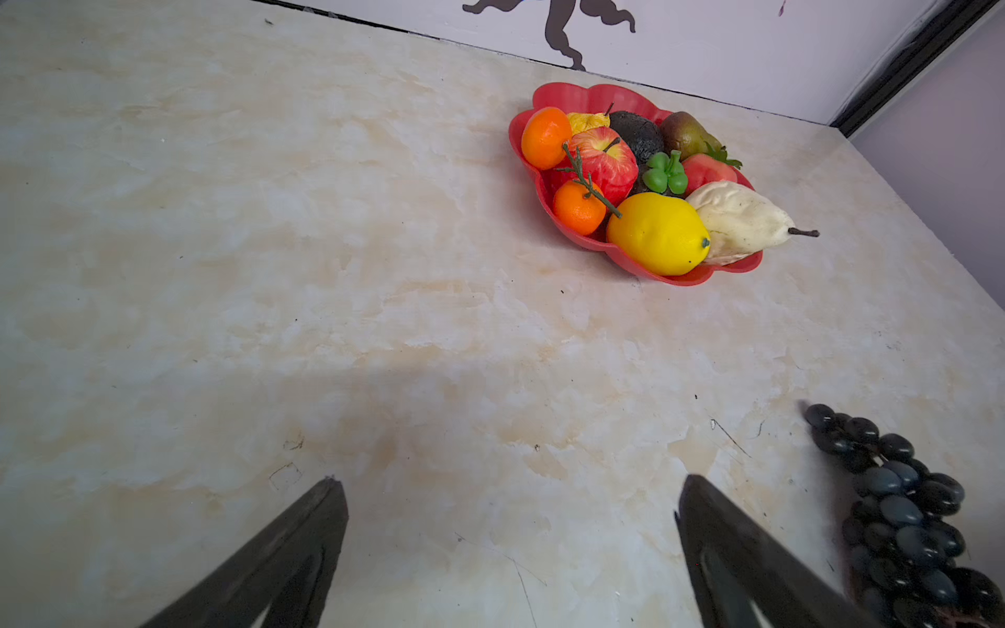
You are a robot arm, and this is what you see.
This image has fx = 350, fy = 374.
Which direction of camera yaw, right or left, would bring the lemon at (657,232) closer to the middle of the image?
A: right
B: left
A
From the point of view of a person staring straight into this camera, is the lemon toward their left or right?
A: right
B: left
B
